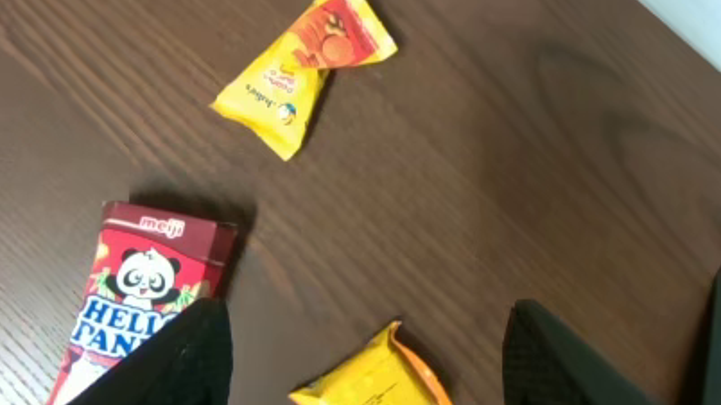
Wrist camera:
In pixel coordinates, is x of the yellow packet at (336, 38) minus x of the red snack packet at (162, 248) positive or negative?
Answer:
positive
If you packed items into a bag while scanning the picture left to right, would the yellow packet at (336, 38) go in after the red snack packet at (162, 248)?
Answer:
yes
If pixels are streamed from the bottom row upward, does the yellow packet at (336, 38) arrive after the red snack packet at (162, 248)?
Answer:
yes
